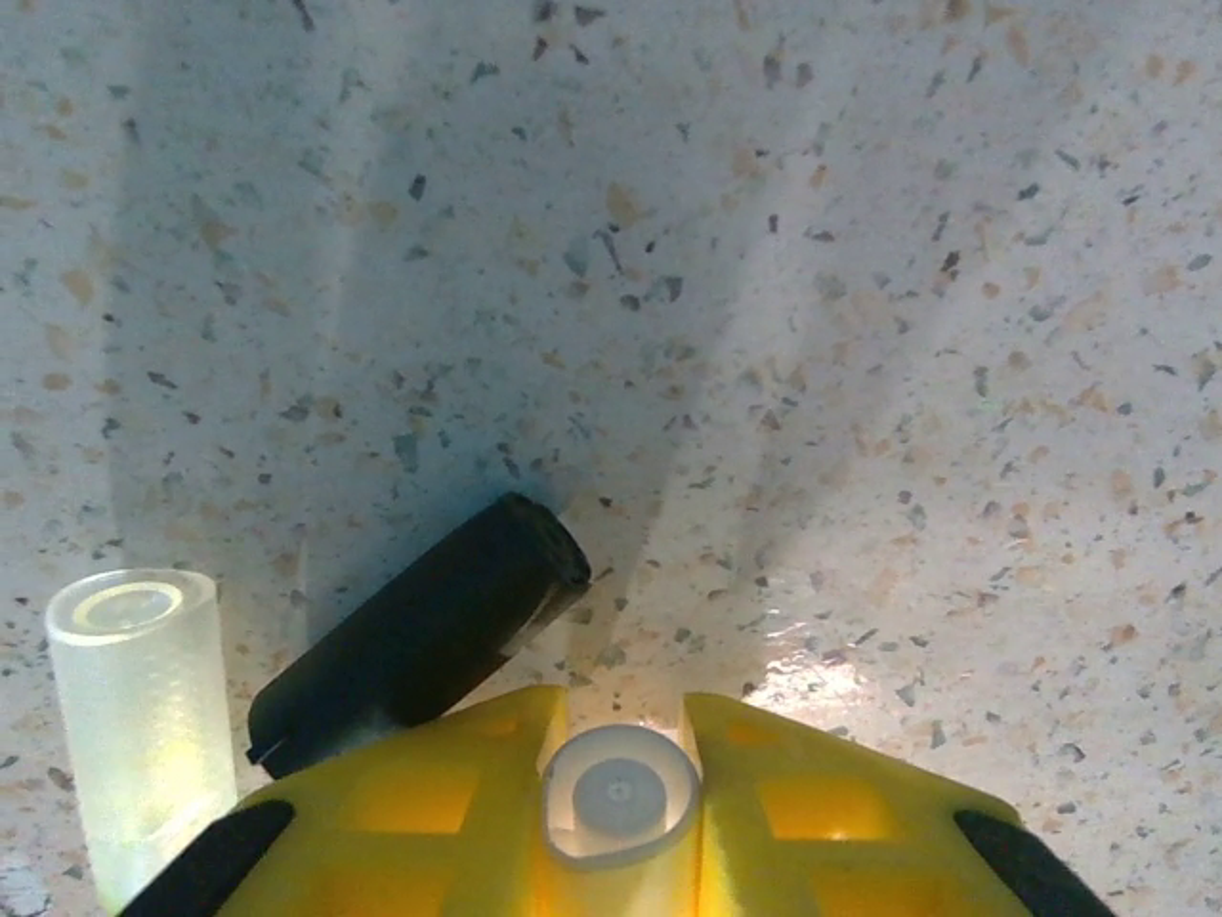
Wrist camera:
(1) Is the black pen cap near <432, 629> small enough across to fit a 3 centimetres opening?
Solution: yes
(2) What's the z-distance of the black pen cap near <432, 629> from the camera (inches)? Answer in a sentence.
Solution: Measured from the camera, the black pen cap near <432, 629> is 2.9 inches away.
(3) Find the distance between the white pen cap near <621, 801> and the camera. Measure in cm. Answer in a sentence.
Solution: The estimated depth of the white pen cap near <621, 801> from the camera is 7.7 centimetres.
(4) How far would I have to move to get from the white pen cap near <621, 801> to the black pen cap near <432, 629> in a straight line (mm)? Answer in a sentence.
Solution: Measured point to point, the white pen cap near <621, 801> and the black pen cap near <432, 629> are 27 millimetres apart.
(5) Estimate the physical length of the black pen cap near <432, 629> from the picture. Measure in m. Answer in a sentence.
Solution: Tip to tip, the black pen cap near <432, 629> measures about 0.040 metres.
